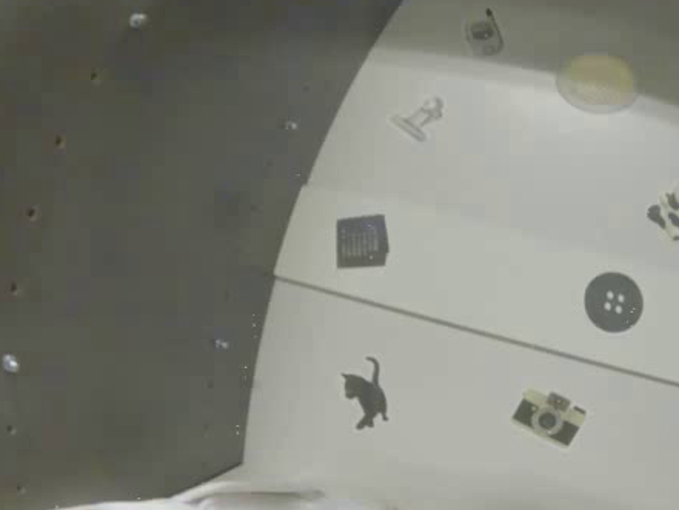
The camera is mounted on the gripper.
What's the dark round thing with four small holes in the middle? A button
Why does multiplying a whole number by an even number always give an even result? The even number has a factor of 2, so the product has one too.
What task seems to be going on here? Unclear, maybe viewing or sorting small items
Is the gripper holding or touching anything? Nothing that can be seen
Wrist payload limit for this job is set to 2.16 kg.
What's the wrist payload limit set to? 2.16 kg
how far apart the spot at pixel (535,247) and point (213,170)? 0.200 meters
